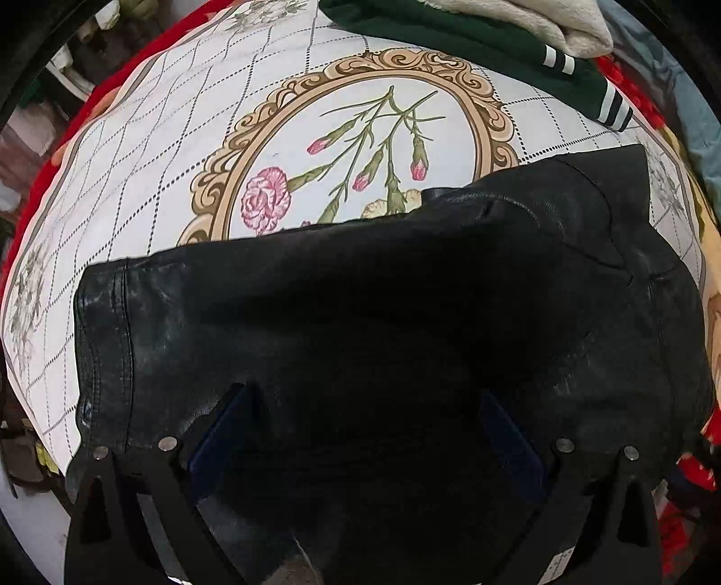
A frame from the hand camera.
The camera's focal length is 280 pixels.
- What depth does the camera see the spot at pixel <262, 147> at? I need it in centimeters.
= 18
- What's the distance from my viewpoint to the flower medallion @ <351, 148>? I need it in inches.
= 7
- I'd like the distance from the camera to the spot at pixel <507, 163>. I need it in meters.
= 0.17
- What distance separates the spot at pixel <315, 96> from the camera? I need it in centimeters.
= 18
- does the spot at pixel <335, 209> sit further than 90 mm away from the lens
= Yes
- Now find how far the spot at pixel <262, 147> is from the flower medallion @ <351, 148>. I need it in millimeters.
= 70
